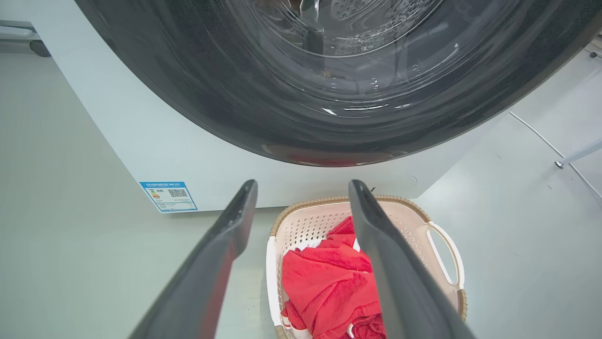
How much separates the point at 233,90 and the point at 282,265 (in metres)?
0.30

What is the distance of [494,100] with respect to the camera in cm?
30.0

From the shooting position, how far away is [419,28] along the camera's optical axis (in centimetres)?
27.6

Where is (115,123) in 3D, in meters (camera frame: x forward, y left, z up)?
(0.290, 0.244, 0.074)

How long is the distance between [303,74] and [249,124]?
0.09m

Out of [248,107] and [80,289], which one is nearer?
[248,107]

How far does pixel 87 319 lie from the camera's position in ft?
1.17

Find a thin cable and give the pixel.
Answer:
(541, 136)

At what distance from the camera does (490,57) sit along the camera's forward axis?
10.44 inches

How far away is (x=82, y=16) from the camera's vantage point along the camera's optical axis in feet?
0.62

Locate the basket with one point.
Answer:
(442, 235)

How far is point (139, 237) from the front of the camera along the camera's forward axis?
455 millimetres

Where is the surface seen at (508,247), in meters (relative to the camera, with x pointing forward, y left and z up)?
(0.642, -0.604, -0.198)

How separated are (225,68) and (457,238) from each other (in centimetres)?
69.8

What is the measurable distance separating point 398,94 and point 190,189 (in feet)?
1.27

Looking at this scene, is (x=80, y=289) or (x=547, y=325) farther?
(x=547, y=325)

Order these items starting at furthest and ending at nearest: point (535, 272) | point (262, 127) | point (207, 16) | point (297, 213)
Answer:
point (535, 272)
point (297, 213)
point (262, 127)
point (207, 16)

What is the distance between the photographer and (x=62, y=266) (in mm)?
394

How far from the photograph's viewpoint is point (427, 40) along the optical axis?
0.921 feet
